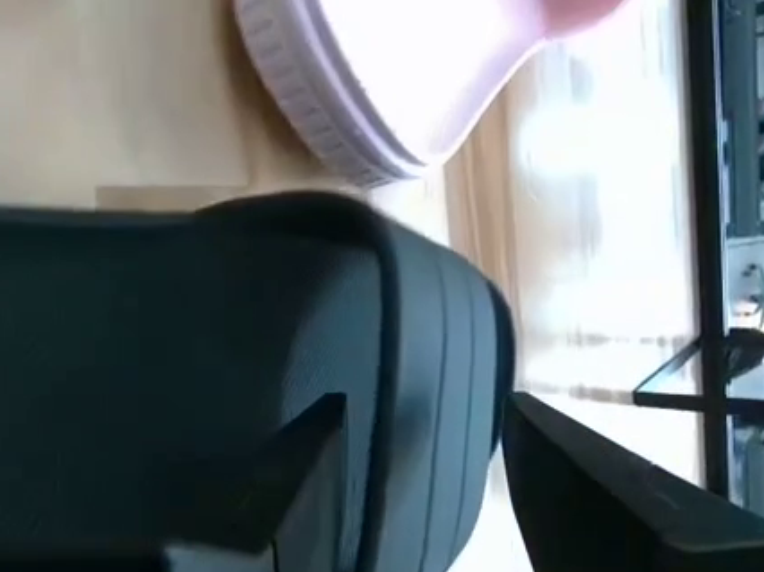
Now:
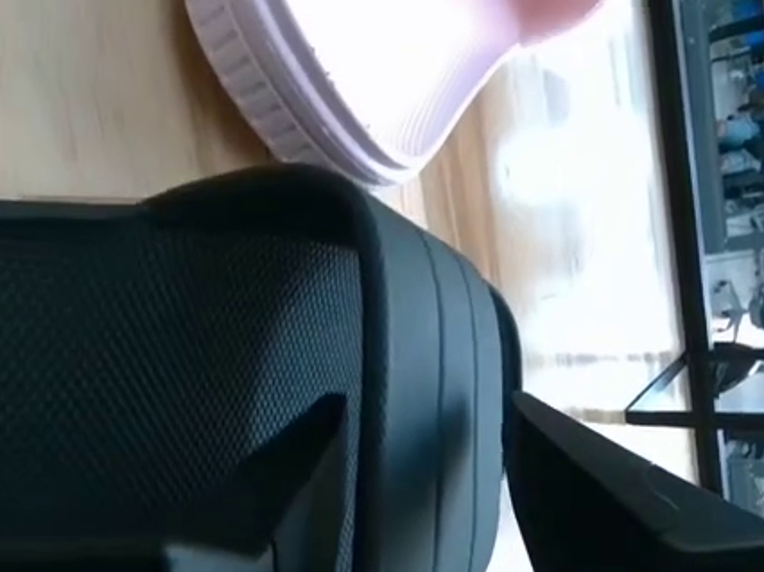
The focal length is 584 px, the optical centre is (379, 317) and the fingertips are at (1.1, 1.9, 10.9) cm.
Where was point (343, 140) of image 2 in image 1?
[373, 141]
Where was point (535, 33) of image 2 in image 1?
[560, 26]
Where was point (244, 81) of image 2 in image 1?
[287, 86]
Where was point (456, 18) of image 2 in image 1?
[485, 18]
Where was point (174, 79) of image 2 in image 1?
[224, 81]
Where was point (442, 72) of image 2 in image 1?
[467, 69]
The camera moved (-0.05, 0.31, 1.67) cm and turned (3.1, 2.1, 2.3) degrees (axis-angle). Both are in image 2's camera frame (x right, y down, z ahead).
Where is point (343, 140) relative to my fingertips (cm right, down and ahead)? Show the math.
Same point in image 1: (373, 141)
Lens distortion: small
With the camera's turn undone = (373, 141) rotated by (-3.1, -2.1, -2.3) degrees = (345, 176)
Parallax in y = 176 - 140 = 36 px
Pixels from centre = 176 - 317 = -141 px
Depth = (focal length * move down - pixels from centre * move ahead) / parallax = (584 * 0.31 - (-141) * 1.67) / 36 = (181.04 - (-235.47)) / 36 = 416.51 / 36 = 11.6 cm
Right of the camera = (x - centre x) * depth / focal length = (343 - 379) * 11.6 / 584 = -0.7 cm
Down from the camera = (y - centre y) * depth / focal length = (140 - 317) * 11.6 / 584 = -3.5 cm
From the fingertips = (right, down, depth) - fingertips = (-0.7, -3.5, 11.6) - (1.1, 1.9, 10.9) = (-1.8, -5.4, 0.7) cm
Between the fingers? no
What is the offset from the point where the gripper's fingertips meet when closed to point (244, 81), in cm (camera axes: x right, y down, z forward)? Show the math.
Same point in image 1: (287, 86)
Lens distortion: small
With the camera's turn undone = (287, 86) rotated by (-3.1, -2.1, -2.3) degrees = (258, 125)
Parallax in y = 125 - 81 = 44 px
Pixels from centre = 125 - 317 = -192 px
Depth = (focal length * move down - pixels from centre * move ahead) / parallax = (584 * 0.31 - (-192) * 1.67) / 44 = (181.04 - (-320.64)) / 44 = 501.68 / 44 = 11.4 cm
Right of the camera = (x - centre x) * depth / focal length = (244 - 379) * 11.4 / 584 = -2.6 cm
Down from the camera = (y - centre y) * depth / focal length = (81 - 317) * 11.4 / 584 = -4.6 cm
From the fingertips = (right, down, depth) - fingertips = (-2.6, -4.6, 11.4) - (1.1, 1.9, 10.9) = (-3.7, -6.5, 0.5) cm
Between the fingers? no
